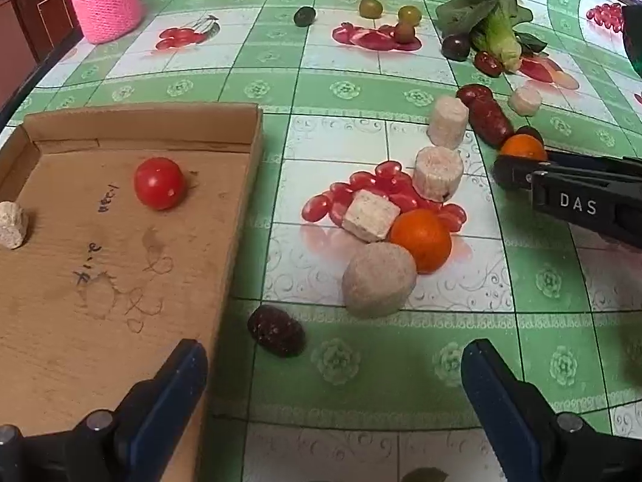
**I'm about to grab the pale chunk at pixel (x=370, y=216). How wide is it? Give it in millimetres.**
23

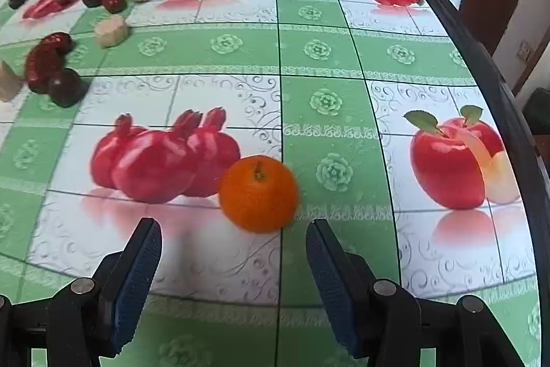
**I'm about to grab the orange at pixel (x=259, y=190). How wide is it? Give it in millimetres.**
34

